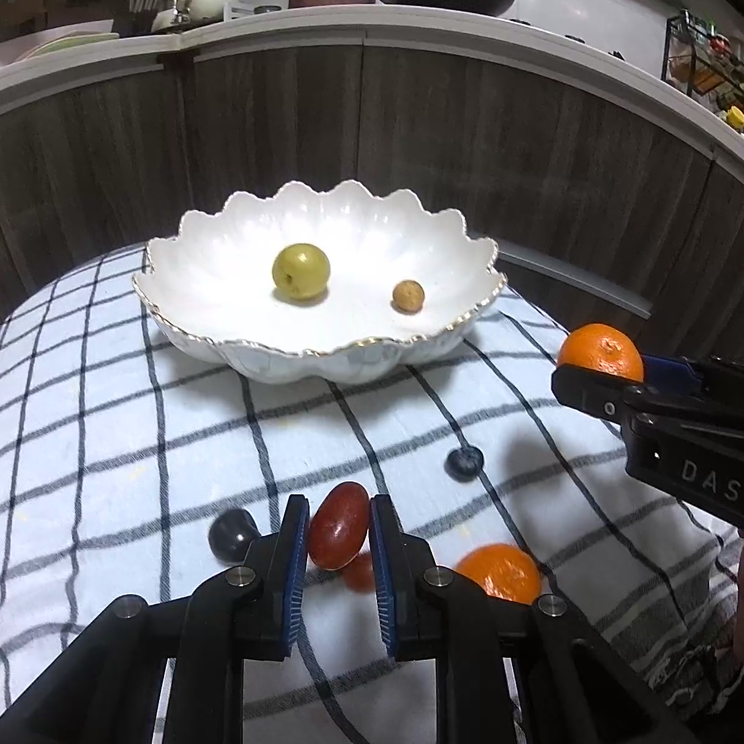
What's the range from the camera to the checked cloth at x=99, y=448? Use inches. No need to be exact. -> 8
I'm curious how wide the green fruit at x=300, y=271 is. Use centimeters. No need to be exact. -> 5
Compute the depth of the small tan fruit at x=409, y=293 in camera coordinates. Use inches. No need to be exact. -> 11
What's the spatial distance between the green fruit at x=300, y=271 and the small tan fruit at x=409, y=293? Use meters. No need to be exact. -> 0.09
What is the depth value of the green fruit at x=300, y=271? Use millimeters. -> 280
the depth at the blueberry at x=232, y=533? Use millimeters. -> 163
